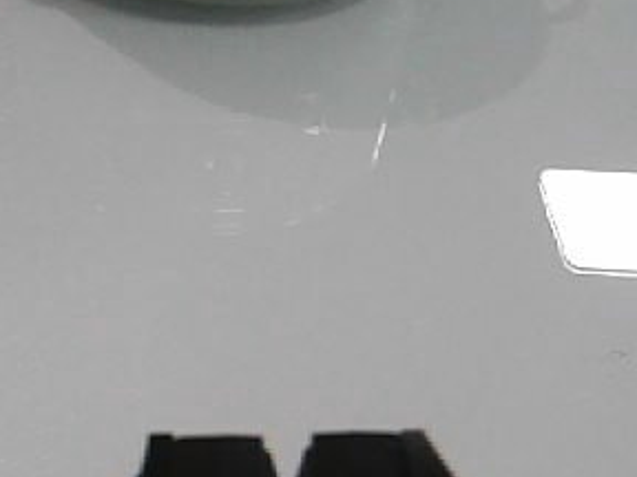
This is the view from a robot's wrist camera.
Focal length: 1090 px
Q1. At what distance from the camera does the spot at (328, 440) appear in cm? Just the number.
A1. 11.6

Q2. How far is the spot at (368, 34) from me, looking through this camera in cm? Just the number.
A2. 58.4

Q3. Between the spot at (485, 354) and the spot at (288, 140), what's closest to the camera?
A3. spot at (485, 354)

Q4. Hey, which is nearer the camera, the spot at (635, 294) or the spot at (436, 14)?
A4. spot at (635, 294)

